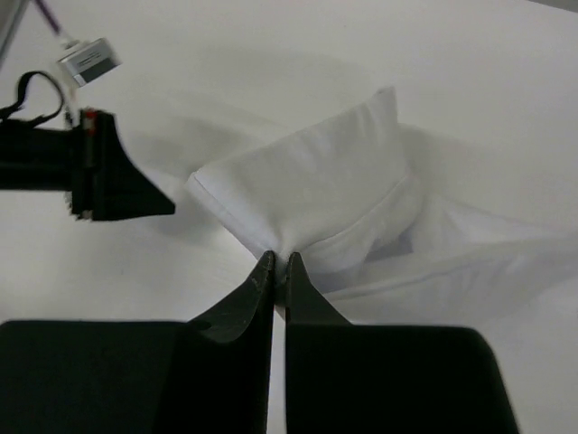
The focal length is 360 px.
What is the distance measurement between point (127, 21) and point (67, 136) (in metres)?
0.297

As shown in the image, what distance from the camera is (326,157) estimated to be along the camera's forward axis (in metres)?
0.278

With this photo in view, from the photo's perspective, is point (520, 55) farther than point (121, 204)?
Yes

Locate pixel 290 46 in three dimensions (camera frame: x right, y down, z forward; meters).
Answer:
(-0.009, -0.231, 0.486)

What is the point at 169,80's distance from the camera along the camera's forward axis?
50.0 cm

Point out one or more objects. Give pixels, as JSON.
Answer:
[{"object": "clothing", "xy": [316, 194]}]

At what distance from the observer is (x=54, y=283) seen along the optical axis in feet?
1.598

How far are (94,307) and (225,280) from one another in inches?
7.36

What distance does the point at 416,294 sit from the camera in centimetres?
43.5

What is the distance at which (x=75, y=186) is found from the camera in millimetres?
311

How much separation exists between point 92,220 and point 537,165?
0.511m

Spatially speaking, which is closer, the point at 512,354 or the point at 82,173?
the point at 82,173

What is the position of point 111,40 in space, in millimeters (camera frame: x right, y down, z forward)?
(-273, -256, 515)

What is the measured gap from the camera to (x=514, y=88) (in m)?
0.453

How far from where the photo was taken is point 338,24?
1.582ft

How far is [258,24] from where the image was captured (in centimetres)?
49.4

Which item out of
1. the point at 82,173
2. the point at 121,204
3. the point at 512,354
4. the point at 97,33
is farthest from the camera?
the point at 97,33

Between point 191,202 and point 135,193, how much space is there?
0.416 feet
